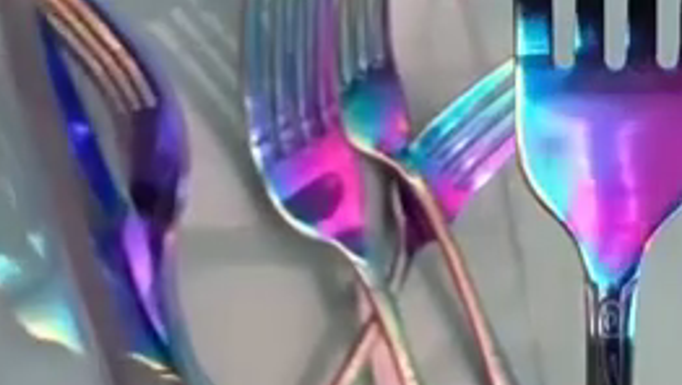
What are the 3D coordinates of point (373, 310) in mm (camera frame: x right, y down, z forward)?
(8, 28, 202)

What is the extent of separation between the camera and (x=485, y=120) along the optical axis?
21.7 cm

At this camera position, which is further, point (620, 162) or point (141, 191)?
point (141, 191)

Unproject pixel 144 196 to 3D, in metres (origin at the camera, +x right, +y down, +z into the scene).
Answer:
(-0.034, 0.001, 0.164)

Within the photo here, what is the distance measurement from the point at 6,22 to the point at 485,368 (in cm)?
14.1

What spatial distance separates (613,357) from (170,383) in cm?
10.0

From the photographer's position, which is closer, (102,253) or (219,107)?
(102,253)

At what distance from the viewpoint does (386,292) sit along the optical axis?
204 millimetres

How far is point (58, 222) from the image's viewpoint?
159 mm

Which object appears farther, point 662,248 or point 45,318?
point 662,248

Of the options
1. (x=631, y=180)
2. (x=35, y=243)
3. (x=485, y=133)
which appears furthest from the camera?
(x=485, y=133)

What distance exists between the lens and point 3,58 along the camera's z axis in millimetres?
156

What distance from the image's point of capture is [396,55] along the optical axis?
0.215m

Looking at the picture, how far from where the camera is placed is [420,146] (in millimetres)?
210

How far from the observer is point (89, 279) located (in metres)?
0.160

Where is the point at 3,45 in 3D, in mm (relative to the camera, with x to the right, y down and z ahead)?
(-54, -23, 156)

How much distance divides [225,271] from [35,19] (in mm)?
56

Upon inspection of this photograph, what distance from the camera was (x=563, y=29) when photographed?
0.099 m

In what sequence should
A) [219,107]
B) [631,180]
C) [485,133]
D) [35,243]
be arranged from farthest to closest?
[485,133] > [219,107] > [35,243] > [631,180]

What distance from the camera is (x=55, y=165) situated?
159mm

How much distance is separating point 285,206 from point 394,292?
0.041 metres

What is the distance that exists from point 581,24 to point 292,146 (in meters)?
0.097

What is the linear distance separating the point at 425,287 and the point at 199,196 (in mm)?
66
